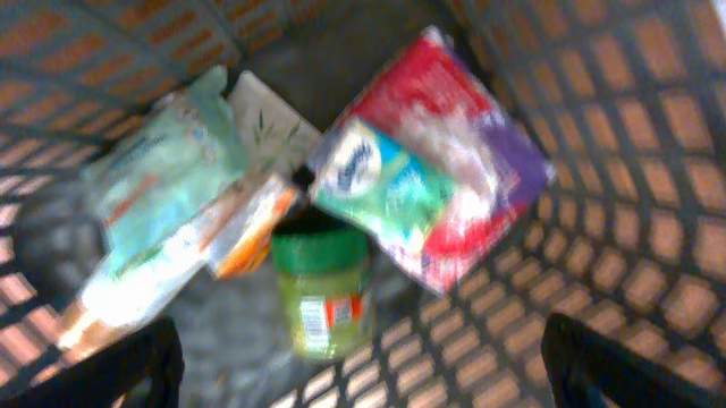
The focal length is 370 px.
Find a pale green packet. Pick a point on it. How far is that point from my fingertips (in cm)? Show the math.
Where the fingertips would meet: at (359, 335), depth ≈ 9.5 cm
Pale green packet: at (172, 166), depth ≈ 21.6 cm
Ahead = object depth − fingertip depth = 21.6 − 9.5 = 12.1 cm
Right of the fingertips ≈ -11.2 cm
Down from the fingertips ≈ -5.7 cm
Distance = √(ahead² + right² + down²) = √(12.1² + (-11.2)² + (-5.7)²) = 17.4 cm
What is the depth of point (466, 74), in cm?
22.8
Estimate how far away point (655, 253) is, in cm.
20.2
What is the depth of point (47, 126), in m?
0.185
